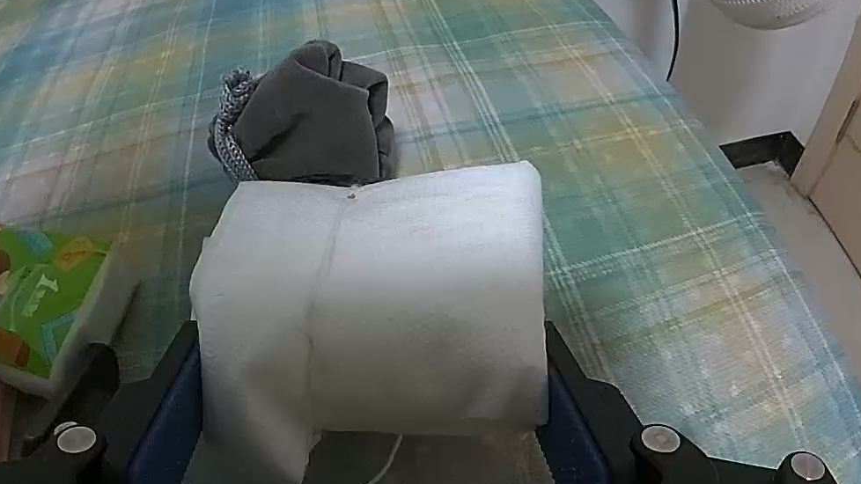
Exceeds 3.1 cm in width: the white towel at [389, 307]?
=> yes
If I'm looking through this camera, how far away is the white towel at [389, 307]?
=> I'd say 0.102 m.
